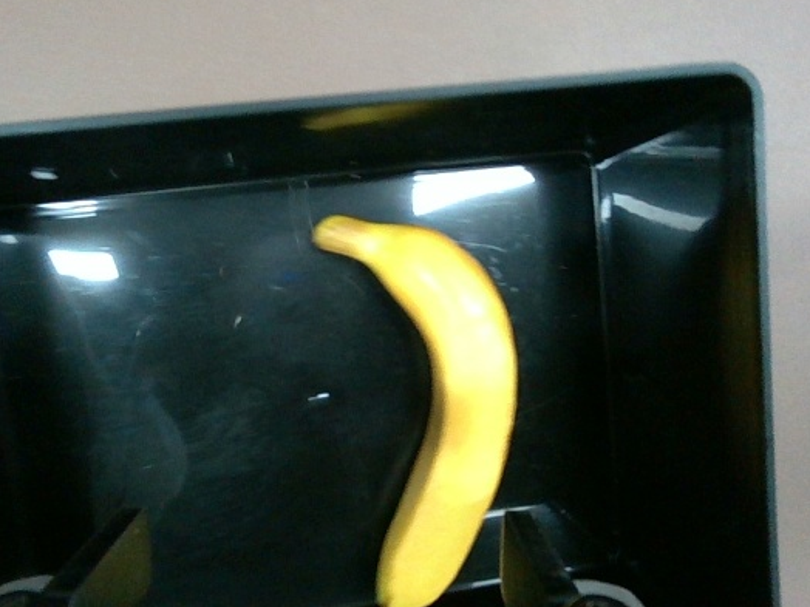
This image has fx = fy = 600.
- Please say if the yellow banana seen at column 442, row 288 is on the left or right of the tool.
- Right.
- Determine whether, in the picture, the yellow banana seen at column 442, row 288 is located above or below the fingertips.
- The yellow banana seen at column 442, row 288 appears above the fingertips in the picture.
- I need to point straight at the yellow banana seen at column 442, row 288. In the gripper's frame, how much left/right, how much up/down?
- Move 4.5 cm to the right and 6.6 cm up.
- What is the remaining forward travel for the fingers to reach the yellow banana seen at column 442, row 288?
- 10.3 cm ahead.
